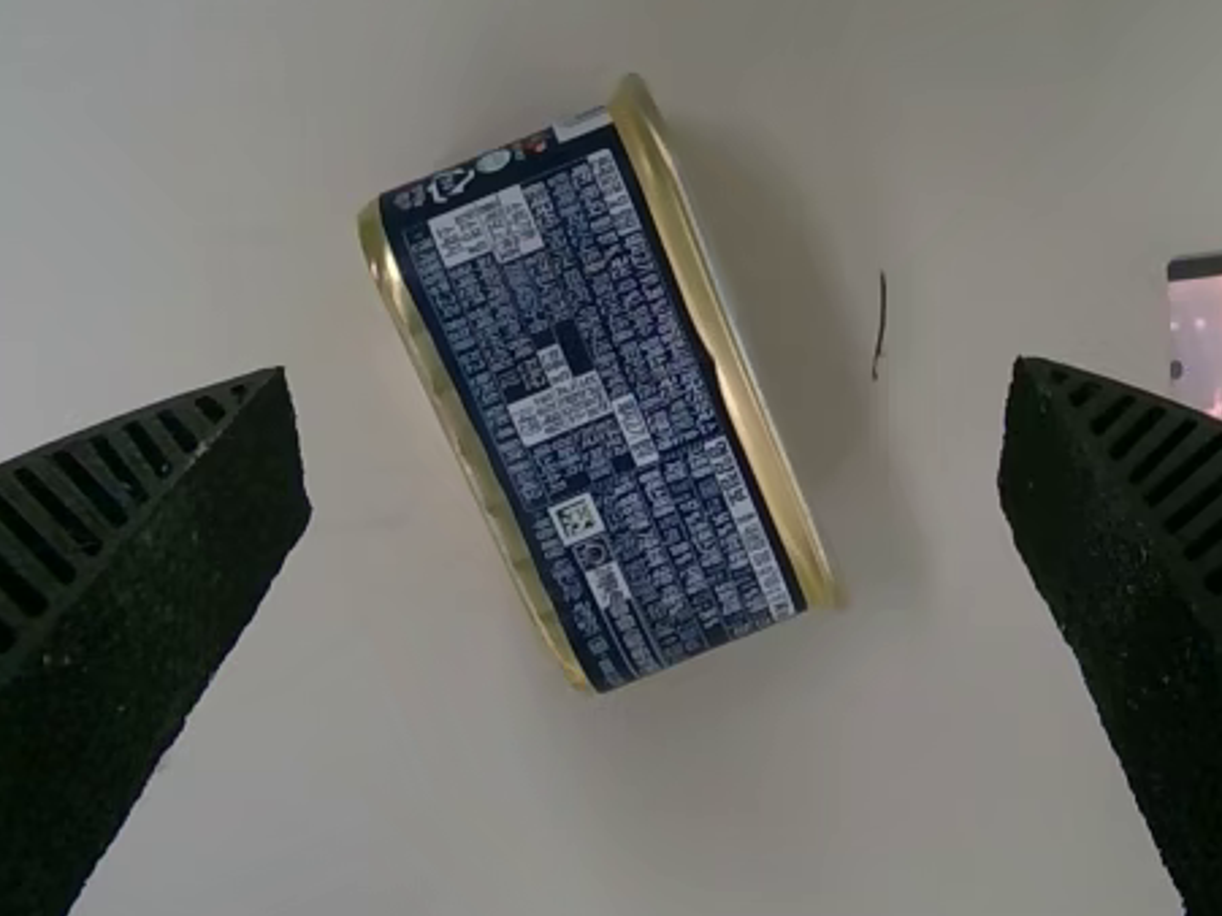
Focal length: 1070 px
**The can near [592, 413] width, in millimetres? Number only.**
48

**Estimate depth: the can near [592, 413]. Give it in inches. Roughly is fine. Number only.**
7

